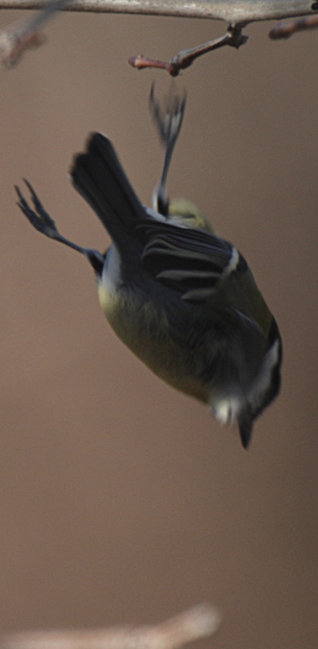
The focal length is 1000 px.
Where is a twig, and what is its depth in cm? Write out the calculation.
Position in the image: (191, 53)
Edges: (133, 66), (246, 36)
Apparent size = √((246 − 133)² + (66 − 36)²) = 117 px
True size ≈ 4.4 cm
Distance = focal length × true size ÷ apparent size = 1000 × 4.4 ÷ 117 = 37.6 cm
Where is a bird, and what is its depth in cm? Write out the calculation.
Position in the image: (174, 286)
Edges: (87, 138), (257, 415)
Apparent size = √((257 − 87)² + (415 − 138)²) = 325 px
True size ≈ 12.2 cm
Distance = focal length × true size ÷ apparent size = 1000 × 12.2 ÷ 325 = 37.5 cm
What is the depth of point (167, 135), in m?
0.41
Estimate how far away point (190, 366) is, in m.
0.39
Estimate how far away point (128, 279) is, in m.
0.36
